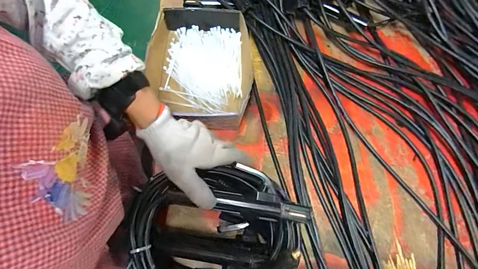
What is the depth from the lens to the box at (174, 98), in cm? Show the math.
Edge pixels: (211, 8), (211, 129)
True size across the line of sight ≈ 24.8 cm
Size in pixels = 129 - 8 = 121 px
Focal length ≈ 280 px
Distance = focal length · true size / size in pixels = 280 · 24.8 / 121 = 57.4 cm
